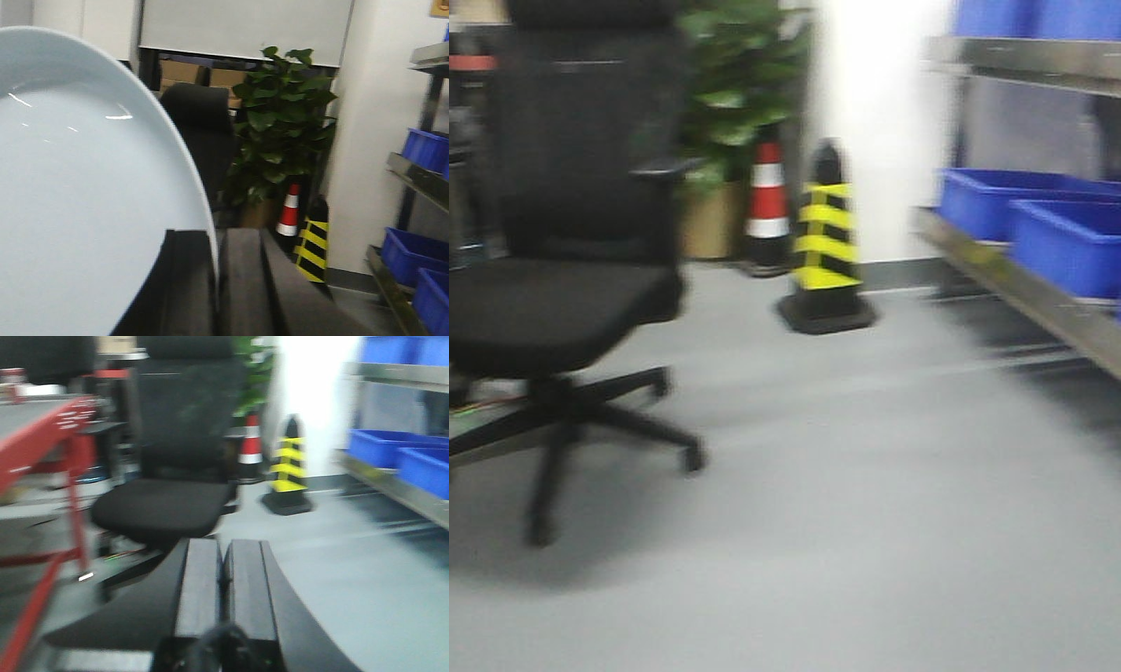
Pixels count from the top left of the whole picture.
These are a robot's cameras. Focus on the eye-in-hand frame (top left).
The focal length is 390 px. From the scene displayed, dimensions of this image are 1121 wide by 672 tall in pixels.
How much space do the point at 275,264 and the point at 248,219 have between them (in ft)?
9.06

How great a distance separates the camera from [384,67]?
2115mm

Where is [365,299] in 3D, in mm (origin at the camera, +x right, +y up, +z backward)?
(800, -744, -2300)

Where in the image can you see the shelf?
(426, 179)

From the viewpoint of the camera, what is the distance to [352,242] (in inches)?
90.68

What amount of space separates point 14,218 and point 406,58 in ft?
7.42

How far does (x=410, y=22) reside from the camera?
204.1cm

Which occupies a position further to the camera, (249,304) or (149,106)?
(149,106)

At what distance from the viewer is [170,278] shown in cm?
8.7

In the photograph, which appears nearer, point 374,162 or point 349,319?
point 349,319

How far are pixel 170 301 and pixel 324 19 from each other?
9.665 feet

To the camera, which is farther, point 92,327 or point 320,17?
point 320,17

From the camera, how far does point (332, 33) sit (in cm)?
274.0

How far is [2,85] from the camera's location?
6.62 inches

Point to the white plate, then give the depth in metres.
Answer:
(57, 210), 0.159 metres

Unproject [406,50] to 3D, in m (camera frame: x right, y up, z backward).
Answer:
(0.959, 0.625, -2.068)

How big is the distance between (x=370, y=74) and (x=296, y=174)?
772 millimetres

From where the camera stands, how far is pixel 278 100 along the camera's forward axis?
2.55 m

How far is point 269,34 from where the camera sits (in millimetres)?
2815
